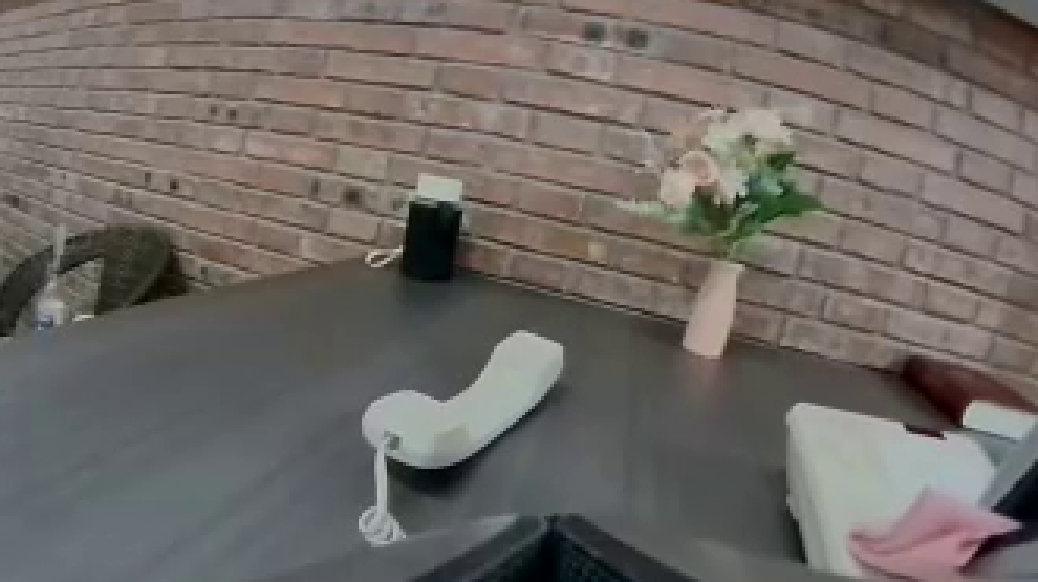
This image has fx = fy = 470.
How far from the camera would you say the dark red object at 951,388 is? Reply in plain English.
Estimated at 21.9 in.
